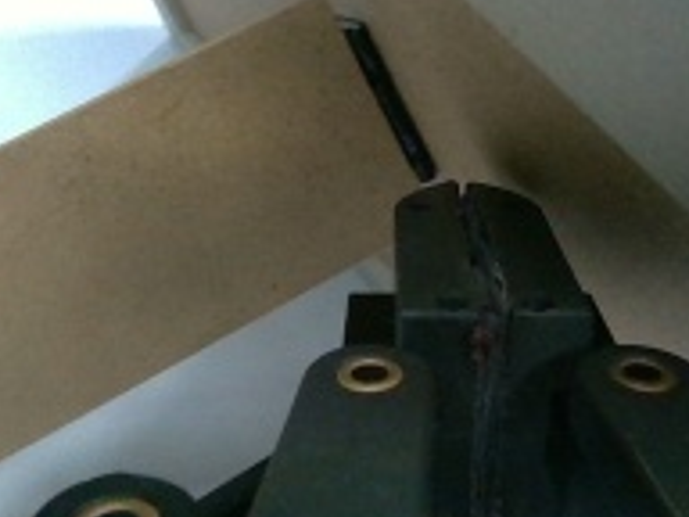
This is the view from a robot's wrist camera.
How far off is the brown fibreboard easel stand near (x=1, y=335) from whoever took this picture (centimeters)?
16.2cm

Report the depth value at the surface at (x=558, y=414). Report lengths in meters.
0.082m

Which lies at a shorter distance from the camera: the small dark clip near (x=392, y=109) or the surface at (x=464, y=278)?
the surface at (x=464, y=278)

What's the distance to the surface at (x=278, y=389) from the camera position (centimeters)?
22.1cm

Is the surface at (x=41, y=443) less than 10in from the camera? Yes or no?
yes

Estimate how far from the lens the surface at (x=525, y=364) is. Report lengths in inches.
3.2in

